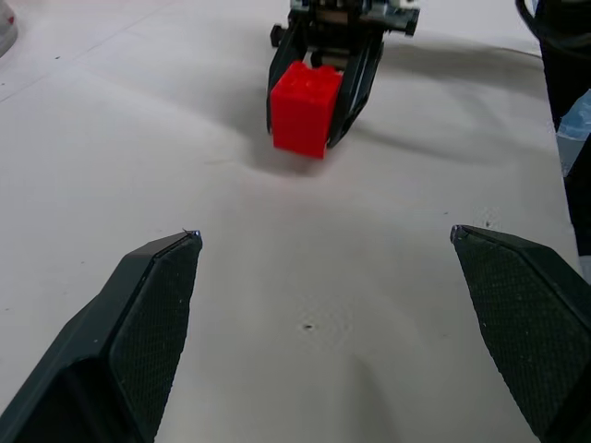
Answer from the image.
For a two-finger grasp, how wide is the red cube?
32mm.
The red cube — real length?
46mm.
